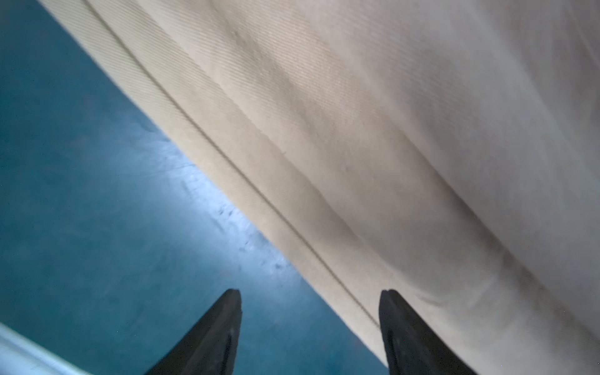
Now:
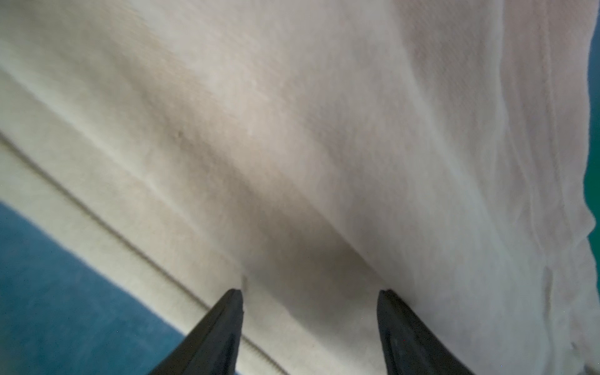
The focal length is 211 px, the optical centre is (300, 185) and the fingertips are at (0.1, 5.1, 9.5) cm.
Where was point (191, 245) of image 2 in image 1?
[247, 140]
